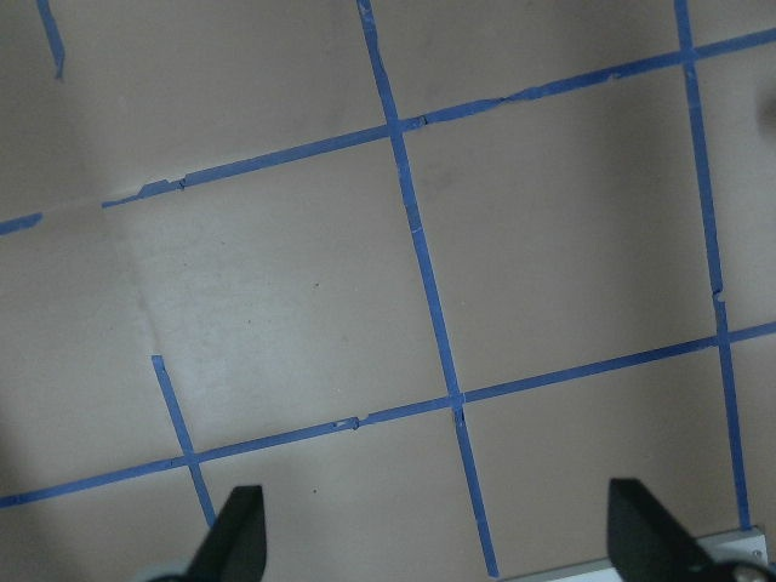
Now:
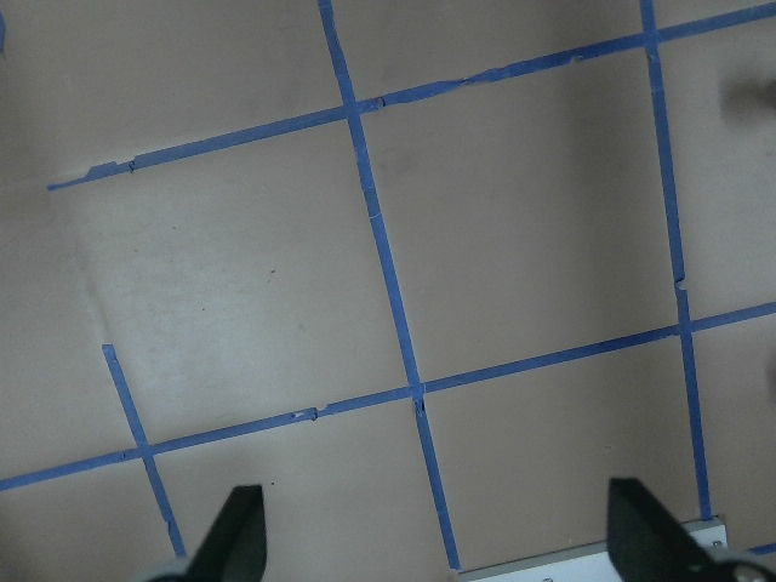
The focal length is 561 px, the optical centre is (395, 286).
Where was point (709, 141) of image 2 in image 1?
[747, 155]
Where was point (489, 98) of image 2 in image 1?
[528, 115]
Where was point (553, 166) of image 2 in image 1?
[591, 181]
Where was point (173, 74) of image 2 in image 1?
[224, 95]
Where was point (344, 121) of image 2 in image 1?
[387, 139]
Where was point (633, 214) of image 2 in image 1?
[671, 227]
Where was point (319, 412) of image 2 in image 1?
[360, 422]
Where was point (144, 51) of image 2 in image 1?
[196, 74]
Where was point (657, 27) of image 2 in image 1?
[694, 45]
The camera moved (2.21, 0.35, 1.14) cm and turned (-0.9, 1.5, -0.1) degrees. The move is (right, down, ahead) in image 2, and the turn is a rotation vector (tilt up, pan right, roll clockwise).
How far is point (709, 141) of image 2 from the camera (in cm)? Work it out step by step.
Same point in image 1: (747, 155)
Lens distortion: small
Corrected for the turn = (747, 155) rotated by (0.9, -1.5, 0.1) degrees = (728, 148)
Disparity in x = 728 − 709 = 19 px
Pixels from centre = 728 − 395 = 333 px
Depth = (focal length × move right − pixels from centre × move ahead) ÷ disparity = (561 × 2.21 − 333 × 1.14) ÷ 19 = (1239.81 − 379.62) ÷ 19 = 860.19 ÷ 19 = 45.3 cm
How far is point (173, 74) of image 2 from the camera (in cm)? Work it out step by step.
Same point in image 1: (224, 95)
Lens distortion: small
Corrected for the turn = (224, 95) rotated by (0.9, -1.5, 0.1) degrees = (207, 83)
Disparity in x = 207 − 173 = 34 px
Pixels from centre = 207 − 395 = -188 px
Depth = (focal length × move right − pixels from centre × move ahead) ÷ disparity = (561 × 2.21 − (-188) × 1.14) ÷ 34 = (1239.81 − (-214.32)) ÷ 34 = 1454.13 ÷ 34 = 42.8 cm
